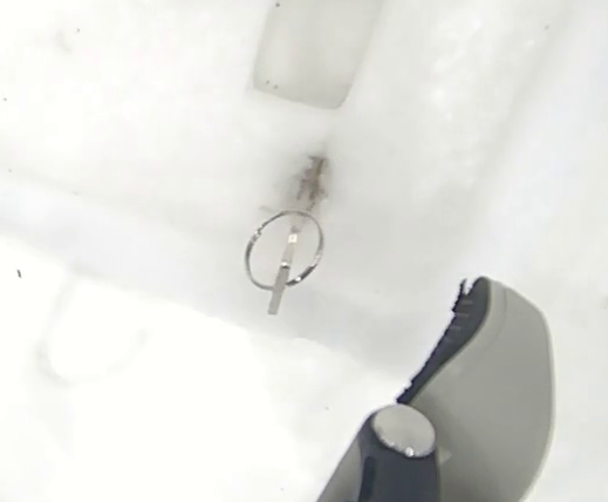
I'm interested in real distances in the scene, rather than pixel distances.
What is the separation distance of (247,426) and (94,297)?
77mm

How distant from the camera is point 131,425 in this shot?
223 millimetres

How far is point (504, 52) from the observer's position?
0.130 m

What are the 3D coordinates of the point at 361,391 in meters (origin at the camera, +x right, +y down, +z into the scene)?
(0.019, 0.048, 0.205)

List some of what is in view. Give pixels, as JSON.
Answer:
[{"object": "key", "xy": [280, 251]}]

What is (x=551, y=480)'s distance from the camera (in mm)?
212

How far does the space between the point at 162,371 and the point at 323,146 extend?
116mm

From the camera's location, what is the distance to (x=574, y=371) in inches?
7.70

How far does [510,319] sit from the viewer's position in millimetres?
102

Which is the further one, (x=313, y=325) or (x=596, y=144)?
(x=313, y=325)

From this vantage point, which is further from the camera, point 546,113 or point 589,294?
point 589,294

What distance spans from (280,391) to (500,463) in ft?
0.412

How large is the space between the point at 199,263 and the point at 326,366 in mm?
56

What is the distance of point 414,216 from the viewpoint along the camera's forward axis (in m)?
0.142

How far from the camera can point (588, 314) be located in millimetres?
188

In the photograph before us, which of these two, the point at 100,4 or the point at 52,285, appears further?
the point at 52,285

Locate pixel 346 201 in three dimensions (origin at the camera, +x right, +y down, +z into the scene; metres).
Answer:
(0.009, -0.012, 0.143)

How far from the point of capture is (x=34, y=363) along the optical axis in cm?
21.5
